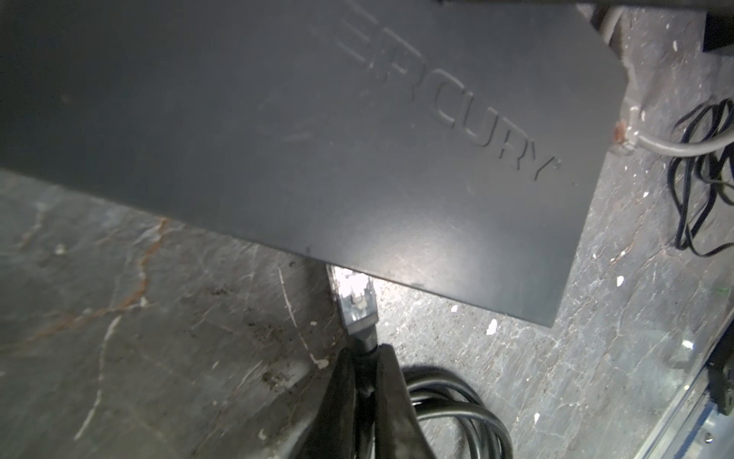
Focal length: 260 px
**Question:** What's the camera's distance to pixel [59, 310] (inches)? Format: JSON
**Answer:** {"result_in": 2.6}

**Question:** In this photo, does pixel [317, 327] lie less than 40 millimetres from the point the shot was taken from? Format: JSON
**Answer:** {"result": false}

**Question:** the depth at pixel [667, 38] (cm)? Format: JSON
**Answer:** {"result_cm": 15.7}

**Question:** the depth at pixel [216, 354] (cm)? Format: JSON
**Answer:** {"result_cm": 8.0}

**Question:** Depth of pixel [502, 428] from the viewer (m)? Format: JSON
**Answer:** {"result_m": 0.118}

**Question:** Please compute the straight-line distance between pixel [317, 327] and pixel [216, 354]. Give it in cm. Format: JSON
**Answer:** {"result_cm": 3.2}

